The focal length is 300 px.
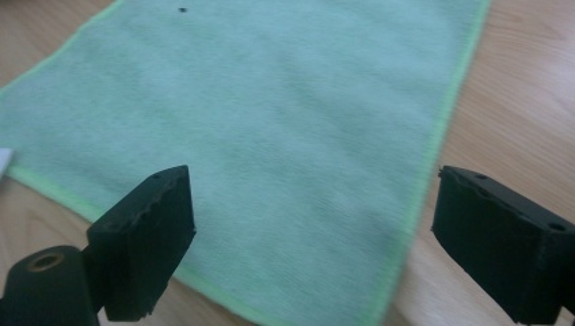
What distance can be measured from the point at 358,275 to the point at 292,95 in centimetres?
10.2

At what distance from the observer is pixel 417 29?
0.192 m

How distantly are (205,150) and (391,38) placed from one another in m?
0.136

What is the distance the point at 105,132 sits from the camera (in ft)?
0.551

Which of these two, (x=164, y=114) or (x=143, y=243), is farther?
(x=164, y=114)

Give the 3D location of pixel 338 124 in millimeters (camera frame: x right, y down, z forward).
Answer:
(28, -21, 159)

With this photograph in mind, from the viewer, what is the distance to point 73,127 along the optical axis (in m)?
0.172

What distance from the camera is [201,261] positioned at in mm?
129

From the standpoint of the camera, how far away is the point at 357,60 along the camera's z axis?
0.181 m

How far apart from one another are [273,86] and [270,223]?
0.083 metres

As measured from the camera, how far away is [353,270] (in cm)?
12.3

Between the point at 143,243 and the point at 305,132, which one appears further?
the point at 305,132

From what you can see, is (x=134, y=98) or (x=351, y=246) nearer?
(x=351, y=246)

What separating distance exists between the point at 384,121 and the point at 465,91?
52 millimetres

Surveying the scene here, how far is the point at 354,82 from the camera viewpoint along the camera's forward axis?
17.3 cm

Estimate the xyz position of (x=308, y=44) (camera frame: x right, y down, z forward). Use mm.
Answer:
(14, -77, 191)

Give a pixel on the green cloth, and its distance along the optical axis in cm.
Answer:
(271,122), 16.3 cm

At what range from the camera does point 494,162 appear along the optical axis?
0.467ft
